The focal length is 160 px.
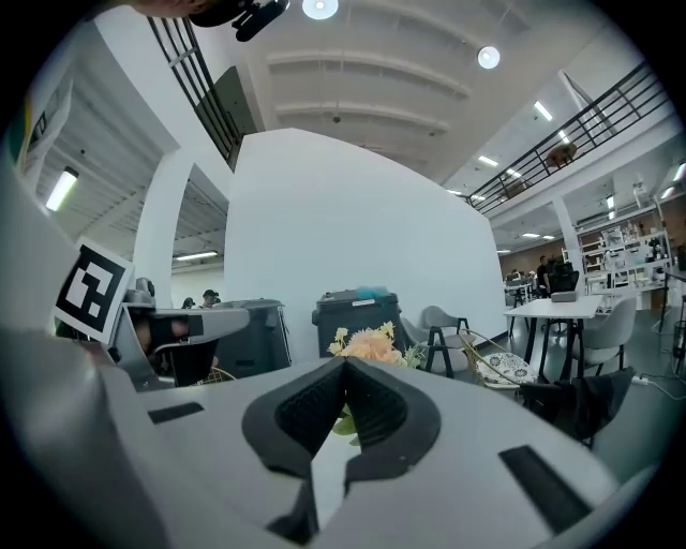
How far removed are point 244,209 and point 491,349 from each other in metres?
3.697

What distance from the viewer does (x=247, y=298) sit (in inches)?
60.08

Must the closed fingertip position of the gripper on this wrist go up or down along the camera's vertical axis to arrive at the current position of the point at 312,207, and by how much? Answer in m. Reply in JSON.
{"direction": "up", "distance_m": 0.835}

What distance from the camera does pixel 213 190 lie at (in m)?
1.386

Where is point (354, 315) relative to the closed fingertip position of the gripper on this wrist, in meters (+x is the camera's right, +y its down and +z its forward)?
(0.052, 0.177, 0.817)

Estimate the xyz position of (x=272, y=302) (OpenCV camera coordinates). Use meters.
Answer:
(-0.555, 0.202, 1.153)

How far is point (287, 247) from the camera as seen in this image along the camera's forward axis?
5.416ft

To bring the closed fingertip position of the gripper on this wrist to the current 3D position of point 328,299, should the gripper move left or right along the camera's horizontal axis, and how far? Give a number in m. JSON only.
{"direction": "left", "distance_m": 0.104}

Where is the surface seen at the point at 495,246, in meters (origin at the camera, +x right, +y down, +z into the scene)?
(2.501, -0.506, 2.135)

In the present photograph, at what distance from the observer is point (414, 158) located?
4.813 m

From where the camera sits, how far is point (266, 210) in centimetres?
167.8

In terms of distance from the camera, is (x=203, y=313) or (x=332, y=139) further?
(x=332, y=139)

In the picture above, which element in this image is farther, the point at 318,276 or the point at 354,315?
the point at 318,276

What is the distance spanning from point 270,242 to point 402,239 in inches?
58.93

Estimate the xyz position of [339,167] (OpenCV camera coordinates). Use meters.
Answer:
(-0.095, -1.406, 1.876)

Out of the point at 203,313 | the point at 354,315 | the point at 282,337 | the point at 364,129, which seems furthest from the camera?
the point at 364,129

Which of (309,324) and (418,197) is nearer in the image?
(309,324)

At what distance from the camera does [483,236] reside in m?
2.110

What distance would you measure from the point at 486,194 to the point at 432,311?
15.145 ft

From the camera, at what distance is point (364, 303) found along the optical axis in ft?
2.900

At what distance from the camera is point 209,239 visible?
2.729 metres

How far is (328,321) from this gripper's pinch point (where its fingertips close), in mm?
878

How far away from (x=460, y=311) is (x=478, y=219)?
1.573m

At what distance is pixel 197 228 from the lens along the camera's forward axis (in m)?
2.409

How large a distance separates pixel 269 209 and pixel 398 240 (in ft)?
5.036

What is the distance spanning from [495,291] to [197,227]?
5294 millimetres

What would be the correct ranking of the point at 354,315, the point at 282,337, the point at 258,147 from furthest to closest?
the point at 258,147
the point at 282,337
the point at 354,315
